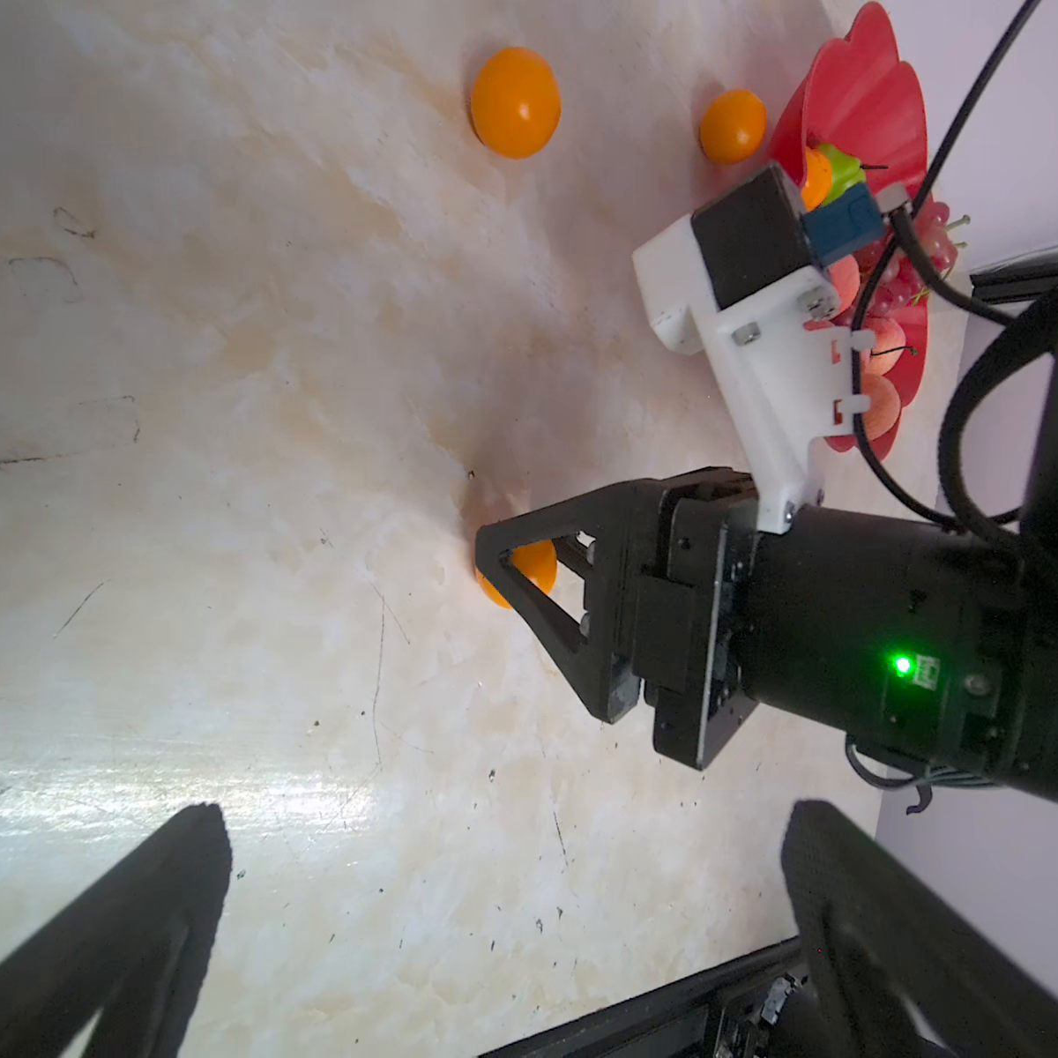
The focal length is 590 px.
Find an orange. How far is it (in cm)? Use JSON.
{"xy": [518, 97], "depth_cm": 20.8}
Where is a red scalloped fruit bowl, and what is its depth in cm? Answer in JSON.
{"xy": [859, 108], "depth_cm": 39.4}
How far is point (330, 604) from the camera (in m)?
0.205
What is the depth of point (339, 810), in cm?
21.3
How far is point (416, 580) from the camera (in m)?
0.227
